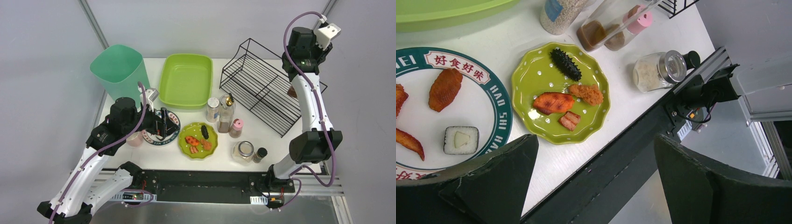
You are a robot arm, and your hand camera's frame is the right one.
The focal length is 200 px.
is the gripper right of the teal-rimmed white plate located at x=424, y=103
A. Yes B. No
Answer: A
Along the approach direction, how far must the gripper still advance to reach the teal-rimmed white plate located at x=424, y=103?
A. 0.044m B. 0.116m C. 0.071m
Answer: B
